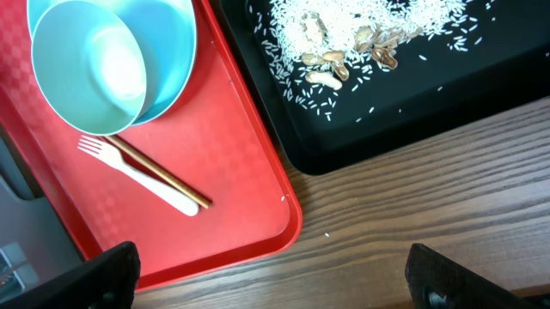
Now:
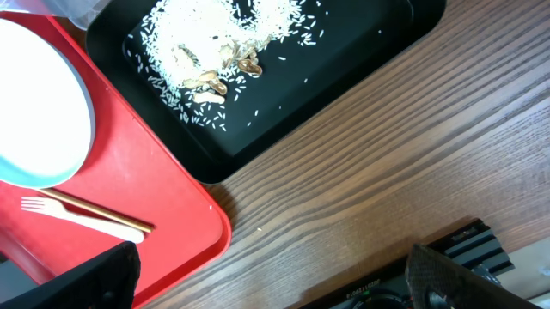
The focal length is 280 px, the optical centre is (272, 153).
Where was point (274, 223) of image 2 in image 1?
[346, 233]
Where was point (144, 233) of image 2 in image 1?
[200, 206]
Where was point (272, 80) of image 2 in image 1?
[403, 78]
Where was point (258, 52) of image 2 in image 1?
[398, 44]
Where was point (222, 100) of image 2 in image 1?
[338, 86]
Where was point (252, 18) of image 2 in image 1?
[405, 4]
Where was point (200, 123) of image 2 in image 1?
[304, 105]
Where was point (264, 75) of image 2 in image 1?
[395, 71]
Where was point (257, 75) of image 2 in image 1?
[388, 68]
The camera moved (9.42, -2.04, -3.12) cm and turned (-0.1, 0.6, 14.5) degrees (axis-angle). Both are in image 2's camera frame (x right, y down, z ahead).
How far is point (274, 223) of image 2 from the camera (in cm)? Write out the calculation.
Match in image 1: (346, 233)
Lens distortion: small
With the camera's turn undone = (346, 233) rotated by (0.1, -0.6, -14.5) degrees = (360, 212)
Disparity in x = 360 - 274 = 86 px
Pixels from centre = 360 - 272 = 88 px
Depth = (focal length · move right - pixels from centre · move ahead) / disparity = (280 · 9.42 - 88 · (-3.12)) / 86 = (2637.6 - (-274.56)) / 86 = 2912.16 / 86 = 33.9 cm
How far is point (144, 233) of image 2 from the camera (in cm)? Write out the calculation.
Match in image 1: (200, 206)
Lens distortion: small
With the camera's turn undone = (200, 206) rotated by (0.1, -0.6, -14.5) degrees = (212, 222)
Disparity in x = 212 - 144 = 68 px
Pixels from centre = 212 - 272 = -60 px
Depth = (focal length · move right - pixels from centre · move ahead) / disparity = (280 · 9.42 - (-60) · (-3.12)) / 68 = (2637.6 - 187.2) / 68 = 2450.4 / 68 = 36.0 cm
